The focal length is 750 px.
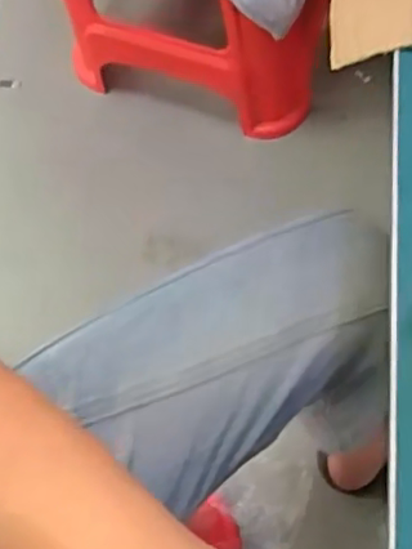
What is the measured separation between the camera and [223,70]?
1.147 m

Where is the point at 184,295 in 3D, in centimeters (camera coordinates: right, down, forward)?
(-1.4, 1.5, 54.6)

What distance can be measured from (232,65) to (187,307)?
68.8cm

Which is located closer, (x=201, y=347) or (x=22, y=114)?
(x=201, y=347)

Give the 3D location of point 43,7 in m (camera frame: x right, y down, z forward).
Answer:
(-0.340, -0.567, 1.637)

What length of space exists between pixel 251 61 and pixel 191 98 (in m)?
0.148

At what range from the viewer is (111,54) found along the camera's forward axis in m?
1.233

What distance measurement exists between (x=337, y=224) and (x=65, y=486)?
0.332 metres

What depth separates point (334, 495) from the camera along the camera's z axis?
3.380ft

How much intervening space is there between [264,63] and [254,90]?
0.193ft

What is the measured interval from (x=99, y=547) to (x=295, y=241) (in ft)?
1.066

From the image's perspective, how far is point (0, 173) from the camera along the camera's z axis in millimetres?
1293

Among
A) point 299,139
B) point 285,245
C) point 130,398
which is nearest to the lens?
point 130,398

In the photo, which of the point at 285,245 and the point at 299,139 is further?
the point at 299,139

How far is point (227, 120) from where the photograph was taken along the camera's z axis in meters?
1.239

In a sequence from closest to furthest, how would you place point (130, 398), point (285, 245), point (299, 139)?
point (130, 398) → point (285, 245) → point (299, 139)

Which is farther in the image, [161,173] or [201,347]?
[161,173]

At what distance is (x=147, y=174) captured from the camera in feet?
4.061

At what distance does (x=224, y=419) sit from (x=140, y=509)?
22.1cm

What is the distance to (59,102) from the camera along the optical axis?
1.331m

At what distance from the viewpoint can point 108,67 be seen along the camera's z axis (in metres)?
1.255

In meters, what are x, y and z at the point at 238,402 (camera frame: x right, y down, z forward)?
(0.023, 0.086, 0.514)

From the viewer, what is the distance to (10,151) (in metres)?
1.300
